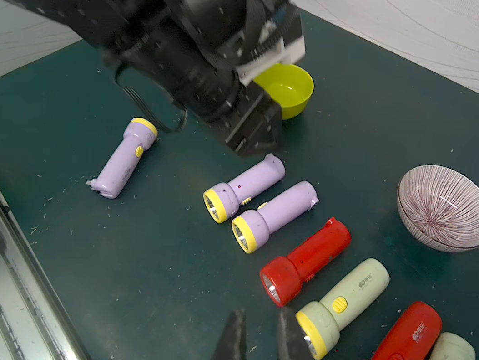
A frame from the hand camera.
Is the pale green flashlight at 339,312 inside 52 cm of the manipulator's finger tips? (yes/no)

Yes.

